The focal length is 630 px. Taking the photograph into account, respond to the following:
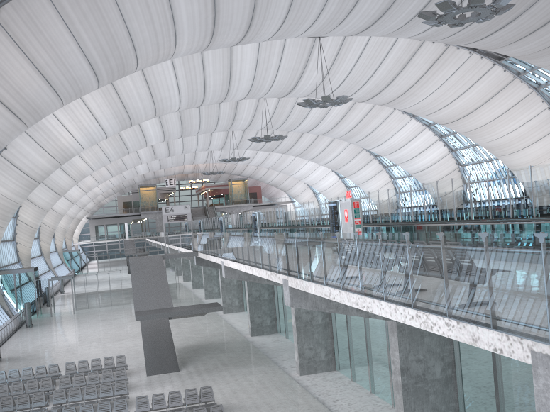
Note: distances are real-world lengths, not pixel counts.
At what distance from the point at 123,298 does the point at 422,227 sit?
38.9 meters

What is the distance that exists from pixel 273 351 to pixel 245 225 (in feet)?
74.4

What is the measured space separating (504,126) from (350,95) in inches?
545

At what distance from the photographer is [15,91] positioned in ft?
91.1

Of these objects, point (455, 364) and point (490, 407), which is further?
point (455, 364)

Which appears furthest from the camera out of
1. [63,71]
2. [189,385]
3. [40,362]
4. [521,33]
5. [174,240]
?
[174,240]

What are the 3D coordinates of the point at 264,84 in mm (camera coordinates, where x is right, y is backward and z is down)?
(-840, -50189, -9701)

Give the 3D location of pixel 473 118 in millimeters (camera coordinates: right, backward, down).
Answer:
(17426, -55173, -7739)

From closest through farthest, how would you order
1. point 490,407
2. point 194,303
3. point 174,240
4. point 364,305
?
point 364,305, point 490,407, point 174,240, point 194,303

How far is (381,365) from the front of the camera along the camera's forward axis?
21287mm

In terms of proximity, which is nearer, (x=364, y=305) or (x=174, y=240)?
(x=364, y=305)

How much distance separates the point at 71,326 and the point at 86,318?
11.4 feet

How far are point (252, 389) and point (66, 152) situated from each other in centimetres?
2979

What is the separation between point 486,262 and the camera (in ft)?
22.4

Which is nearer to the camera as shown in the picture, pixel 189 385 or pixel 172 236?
pixel 189 385

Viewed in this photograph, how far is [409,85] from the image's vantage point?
171ft

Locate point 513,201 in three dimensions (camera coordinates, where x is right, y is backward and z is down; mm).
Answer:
(6297, -16512, -130)

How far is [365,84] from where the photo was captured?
170ft

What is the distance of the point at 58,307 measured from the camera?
57642 millimetres

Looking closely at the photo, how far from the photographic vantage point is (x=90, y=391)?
2297 centimetres

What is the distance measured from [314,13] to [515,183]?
19398mm

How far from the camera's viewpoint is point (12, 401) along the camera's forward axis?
73.4ft

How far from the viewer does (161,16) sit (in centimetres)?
2871
